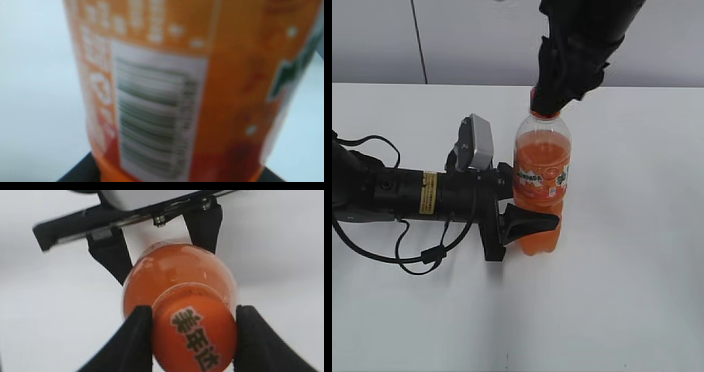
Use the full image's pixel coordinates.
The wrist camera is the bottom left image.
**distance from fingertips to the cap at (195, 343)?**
around 13mm

